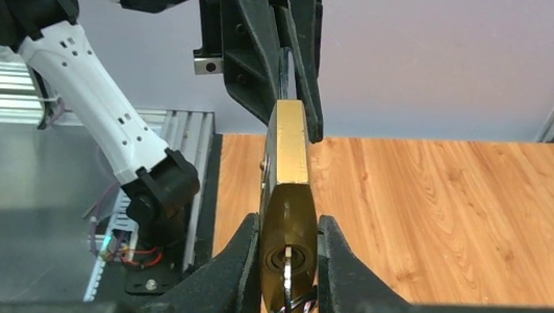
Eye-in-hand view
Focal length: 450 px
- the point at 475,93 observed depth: 87 cm
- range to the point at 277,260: 12 cm
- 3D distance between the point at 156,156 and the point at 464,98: 62 cm
